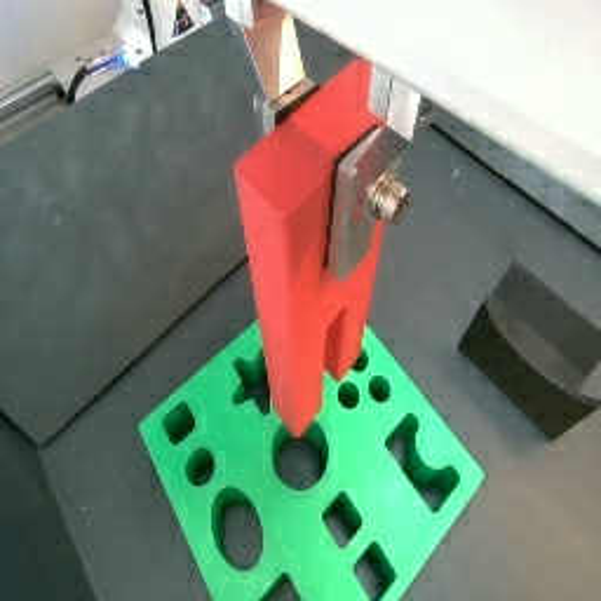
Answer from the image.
Q: what is distance of the green board near [188, 470] to the camera
Answer in centimeters.
A: Approximately 33.9 cm.
Q: Work out how far the spot at pixel [181, 266] is from the camera's viewpoint. Answer in centimeters.
A: Approximately 44.4 cm.
Q: Figure out whether the spot at pixel [149, 559] or the spot at pixel [327, 212] is nearer the camera.
A: The spot at pixel [327, 212].
Q: How far away does the spot at pixel [463, 362] sit from the point where this was shot? Answer in centimeters.
A: Approximately 42.5 cm.
Q: Is the spot at pixel [19, 360] nearer the camera than the spot at pixel [557, 350], or is it the reverse?
A: The spot at pixel [19, 360].
